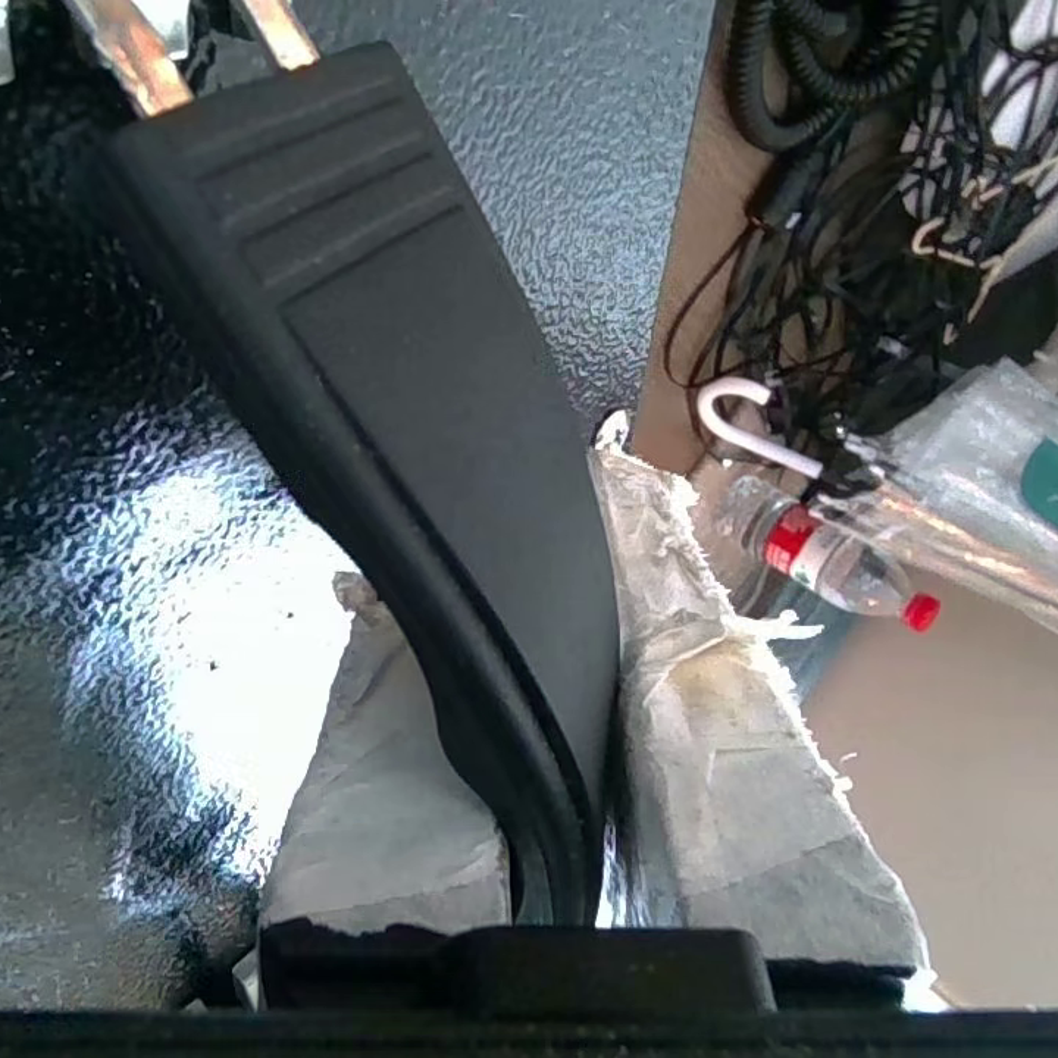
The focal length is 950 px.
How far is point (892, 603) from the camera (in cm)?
81.8
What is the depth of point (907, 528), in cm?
71.9
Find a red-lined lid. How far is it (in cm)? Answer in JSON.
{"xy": [920, 612], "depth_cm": 79.8}
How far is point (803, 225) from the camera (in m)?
0.730
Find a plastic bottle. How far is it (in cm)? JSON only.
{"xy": [803, 545], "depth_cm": 83.7}
